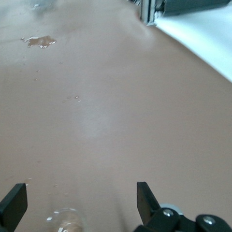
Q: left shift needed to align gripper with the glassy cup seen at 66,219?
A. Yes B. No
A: A
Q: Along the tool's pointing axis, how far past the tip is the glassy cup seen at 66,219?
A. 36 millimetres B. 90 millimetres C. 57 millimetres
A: B
